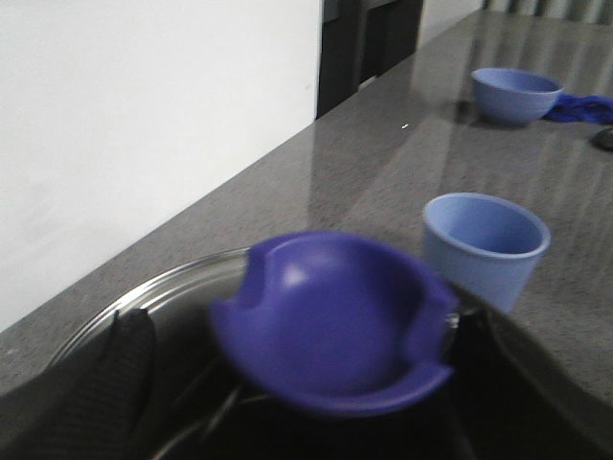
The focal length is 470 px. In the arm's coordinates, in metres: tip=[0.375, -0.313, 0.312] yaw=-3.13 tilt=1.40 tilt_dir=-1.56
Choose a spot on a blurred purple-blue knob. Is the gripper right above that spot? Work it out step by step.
Blurred purple-blue knob: at (334, 316)
Where the gripper would land: (305, 345)
Error right in the image: about 0.007 m
Error up in the image: about 0.005 m
Image right, in the arm's axes = (cos(yaw), sin(yaw)) = (cos(-3.13), sin(-3.13)) = (-1.000, -0.012)
Image up, in the arm's axes = (-sin(yaw), cos(yaw)) = (0.012, -1.000)
Move = error right * image right + error up * image up = 0.007 * (-1.000, -0.012) + 0.005 * (0.012, -1.000) = (-0.007, -0.005) m
Goal = tip + move = (0.375, -0.313) + (-0.007, -0.005) = (0.368, -0.318) m
Length of the move = sqrt((-0.007)^2 + (-0.005)^2) = 0.009 m
Lined up (within 0.02 m)? 0.009 < 0.02, so yes
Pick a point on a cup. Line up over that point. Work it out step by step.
Cup: at (484, 240)
Where the gripper would land: (305, 345)
Error right in the image: about 0.141 m
Error up in the image: about 0.212 m
Image right, in the arm's axes = (cos(yaw), sin(yaw)) = (cos(-3.13), sin(-3.13)) = (-1.000, -0.012)
Image up, in the arm's axes = (-sin(yaw), cos(yaw)) = (0.012, -1.000)
Move = error right * image right + error up * image up = 0.141 * (-1.000, -0.012) + 0.212 * (0.012, -1.000) = (-0.138, -0.214) m
Goal = tip + move = (0.375, -0.313) + (-0.138, -0.214) = (0.237, -0.527) m
Length of the move = sqrt((-0.138)^2 + (-0.214)^2) = 0.255 m
Lined up before moving (within 0.02 m)? 0.255 >= 0.02, so no
